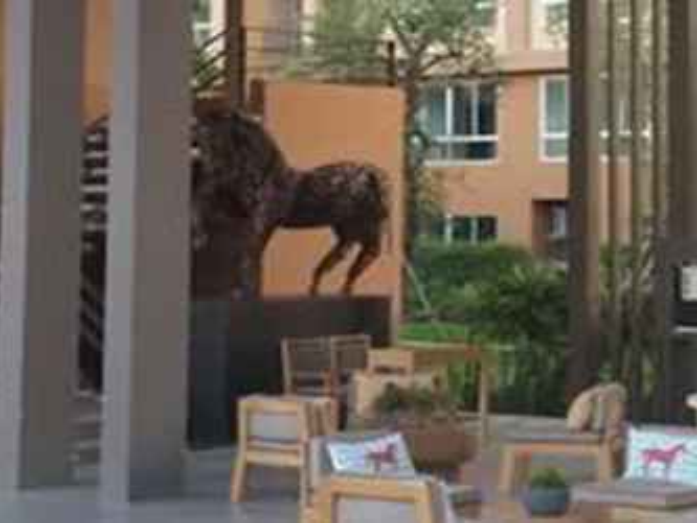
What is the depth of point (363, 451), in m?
8.61
